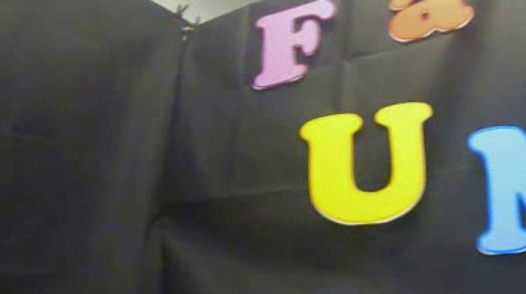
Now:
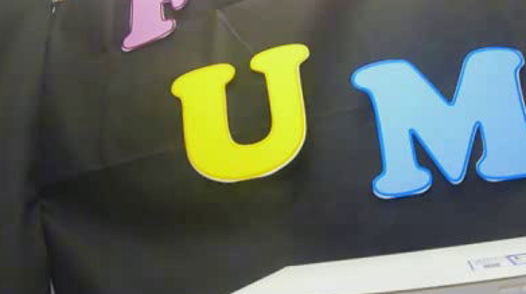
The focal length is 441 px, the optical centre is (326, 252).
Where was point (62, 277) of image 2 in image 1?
[174, 290]
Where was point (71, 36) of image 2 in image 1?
[203, 67]
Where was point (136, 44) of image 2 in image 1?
[267, 84]
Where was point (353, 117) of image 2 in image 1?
[466, 176]
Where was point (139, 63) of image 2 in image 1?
[269, 102]
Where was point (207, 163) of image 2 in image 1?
[329, 205]
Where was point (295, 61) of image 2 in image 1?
[418, 118]
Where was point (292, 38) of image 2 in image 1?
[416, 96]
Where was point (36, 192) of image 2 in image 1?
[159, 210]
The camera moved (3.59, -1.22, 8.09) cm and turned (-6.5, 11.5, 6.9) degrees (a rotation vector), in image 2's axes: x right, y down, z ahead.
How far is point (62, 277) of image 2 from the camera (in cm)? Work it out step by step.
Match in image 1: (174, 290)
Lens distortion: too large to triangulate
Depth ~ 100.1 cm
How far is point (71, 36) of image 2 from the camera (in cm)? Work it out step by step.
Match in image 1: (203, 67)
Lens distortion: too large to triangulate
Depth ~ 96.6 cm
